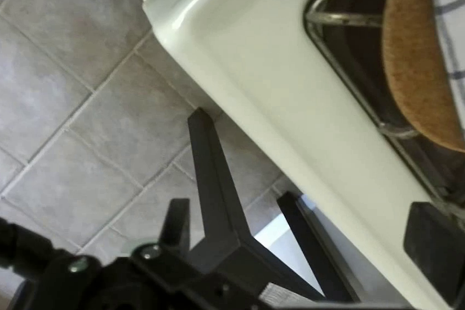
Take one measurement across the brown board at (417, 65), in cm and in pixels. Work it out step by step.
Actual size ≈ 3.6 cm
Edges: (384, 73), (443, 60)
Size in the image = √((443 − 384)² + (73 − 60)²) = 60 px
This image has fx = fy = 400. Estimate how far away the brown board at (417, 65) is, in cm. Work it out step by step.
Distance from the camera = focal length × actual size ÷ size in the image = 400 × 3.6 ÷ 60 = 24.0 cm
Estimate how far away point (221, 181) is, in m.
0.767
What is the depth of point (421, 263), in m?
0.149
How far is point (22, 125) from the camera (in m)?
1.189
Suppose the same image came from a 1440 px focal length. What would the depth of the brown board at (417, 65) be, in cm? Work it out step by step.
Distance from the camera = focal length × actual size ÷ size in the image = 1440 × 3.6 ÷ 60 = 86.4 cm
